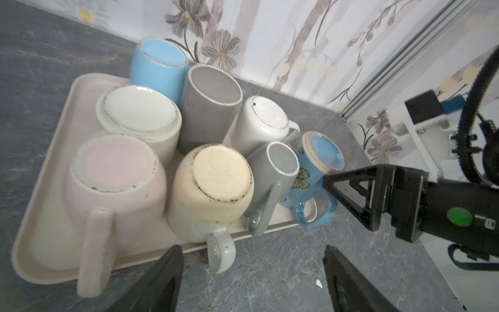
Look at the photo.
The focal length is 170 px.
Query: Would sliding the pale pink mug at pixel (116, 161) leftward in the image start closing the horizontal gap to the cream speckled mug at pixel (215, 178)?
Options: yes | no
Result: no
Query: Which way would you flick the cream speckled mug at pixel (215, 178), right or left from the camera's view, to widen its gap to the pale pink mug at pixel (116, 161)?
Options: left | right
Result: right
